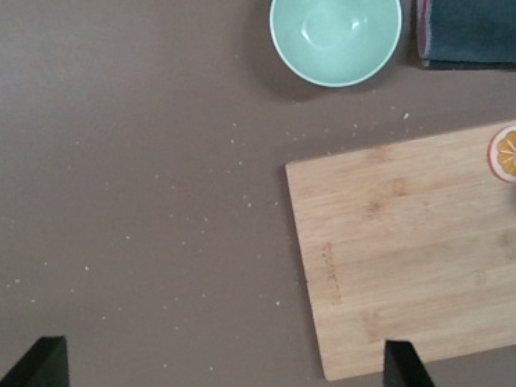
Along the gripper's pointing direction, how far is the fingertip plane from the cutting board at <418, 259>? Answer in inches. The cutting board at <418, 259> is 14.9in ahead.
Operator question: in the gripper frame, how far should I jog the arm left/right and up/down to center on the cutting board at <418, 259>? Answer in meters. Move the gripper 0.172m to the right and 0.089m down.
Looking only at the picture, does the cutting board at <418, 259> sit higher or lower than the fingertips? In the picture, the cutting board at <418, 259> appears higher than the fingertips.
